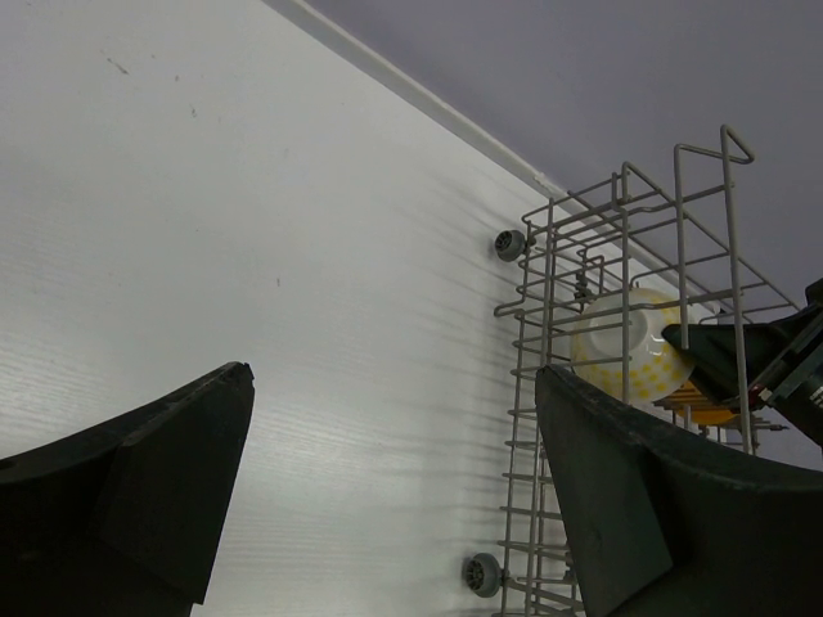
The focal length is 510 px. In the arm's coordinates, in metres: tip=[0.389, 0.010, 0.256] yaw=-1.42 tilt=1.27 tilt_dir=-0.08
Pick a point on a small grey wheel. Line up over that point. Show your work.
Small grey wheel: pixel (481, 572)
Spot straight below the gripper: (184, 427)
Error right in the image ≈ 0.257 m
Error up in the image ≈ -0.114 m
Image right, in the arm's axes = (cos(yaw), sin(yaw)) = (cos(-1.42), sin(-1.42)) = (0.150, -0.989)
Image up, in the arm's axes = (-sin(yaw), cos(yaw)) = (0.989, 0.150)
Move = error right * image right + error up * image up = 0.257 * (0.150, -0.989) + (-0.114) * (0.989, 0.150) = (-0.074, -0.271) m
Goal = tip + move = (0.389, 0.010) + (-0.074, -0.271) = (0.315, -0.261) m
Distance to move = sqrt((-0.074)^2 + (-0.271)^2) = 0.281 m
Lined up before moving (within 0.02 m)? 0.281 >= 0.02, so no
